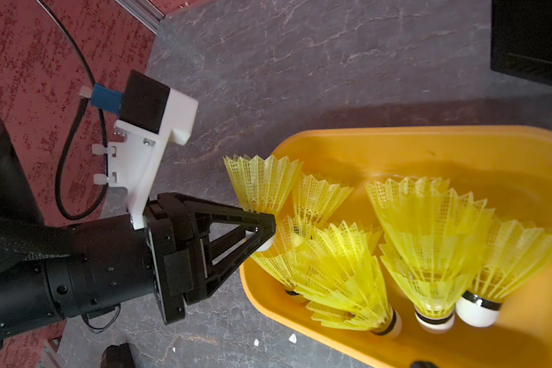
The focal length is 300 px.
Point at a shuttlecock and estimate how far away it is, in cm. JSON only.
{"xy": [521, 245], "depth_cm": 18.2}
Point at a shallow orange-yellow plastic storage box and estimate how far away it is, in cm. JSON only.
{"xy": [524, 364], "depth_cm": 20.1}
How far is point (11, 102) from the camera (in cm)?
54.4
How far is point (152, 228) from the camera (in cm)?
17.4
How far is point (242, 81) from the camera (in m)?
0.457
